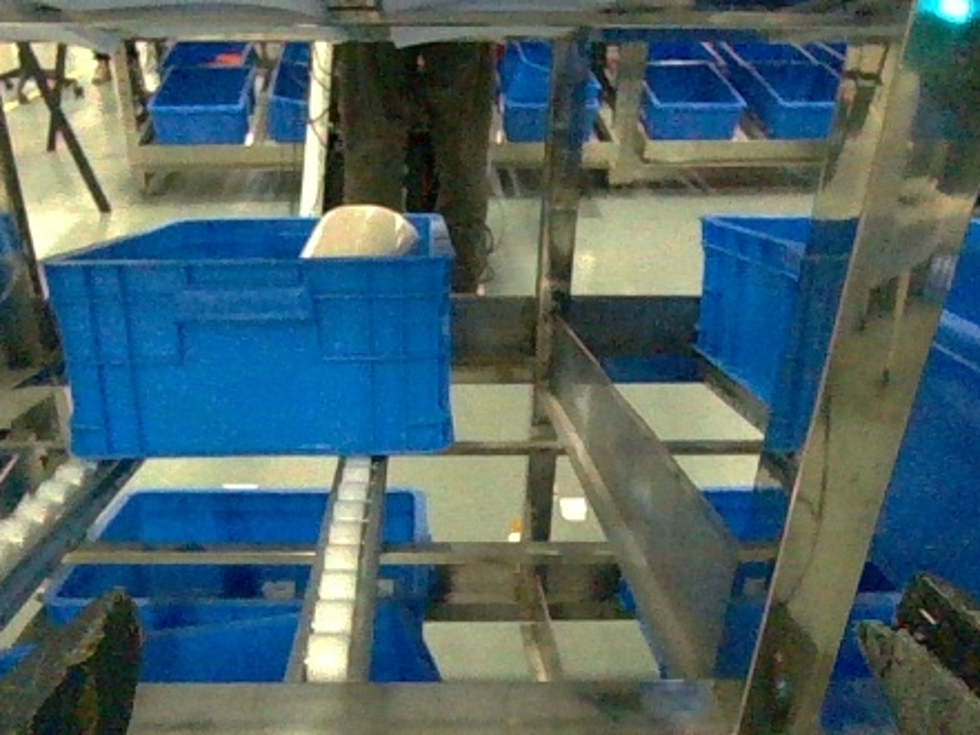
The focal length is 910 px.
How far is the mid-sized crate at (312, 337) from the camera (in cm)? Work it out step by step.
Physical span ≈ 30.4 cm
Edges: (62, 341), (453, 335)
Span in the image = √((453 − 62)² + (341 − 335)²) = 391 px
Depth = focal length × physical span ÷ span in the image = 910 × 30.4 ÷ 391 = 70.8 cm
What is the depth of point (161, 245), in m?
0.944
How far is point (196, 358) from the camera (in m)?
0.707
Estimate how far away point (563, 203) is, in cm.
104.4
